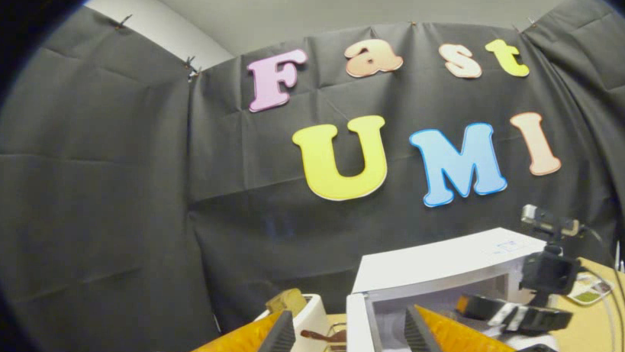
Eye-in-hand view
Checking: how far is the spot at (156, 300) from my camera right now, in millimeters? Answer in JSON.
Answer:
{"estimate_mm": 595}
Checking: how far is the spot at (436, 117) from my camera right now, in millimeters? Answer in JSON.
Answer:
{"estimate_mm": 850}
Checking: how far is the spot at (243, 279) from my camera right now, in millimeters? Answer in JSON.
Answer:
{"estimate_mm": 823}
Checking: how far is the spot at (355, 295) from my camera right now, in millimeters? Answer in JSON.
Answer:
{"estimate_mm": 385}
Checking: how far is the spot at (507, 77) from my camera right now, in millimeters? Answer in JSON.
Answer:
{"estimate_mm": 809}
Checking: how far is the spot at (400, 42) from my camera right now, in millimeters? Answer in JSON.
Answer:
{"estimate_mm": 969}
